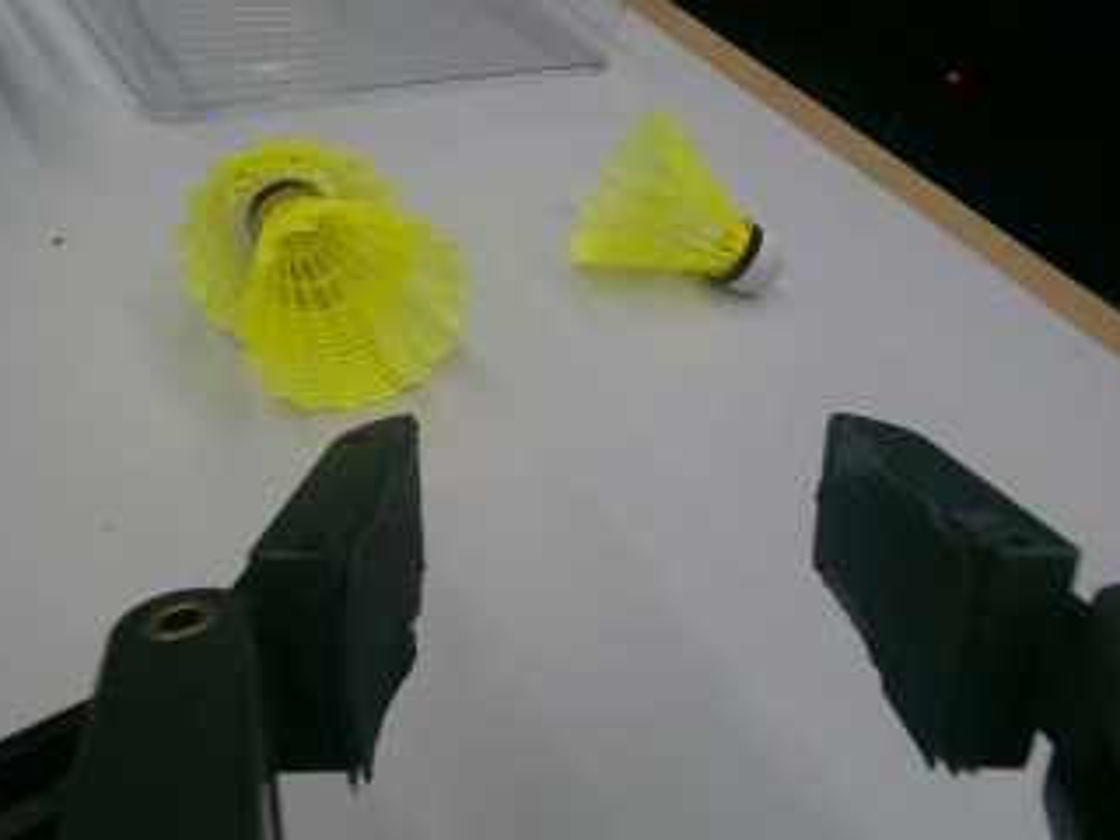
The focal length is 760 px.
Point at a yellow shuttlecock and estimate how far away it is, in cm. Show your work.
Location: (663, 222)
Edge pixels: (619, 266), (720, 185)
Apparent span = √((720 - 619)² + (266 - 185)²) = 129 px
True span ≈ 4.8 cm
Depth = focal length · true span / apparent span = 760 · 4.8 / 129 = 28.3 cm
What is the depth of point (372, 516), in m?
0.075
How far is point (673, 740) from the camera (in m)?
0.182
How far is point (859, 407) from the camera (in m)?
0.285
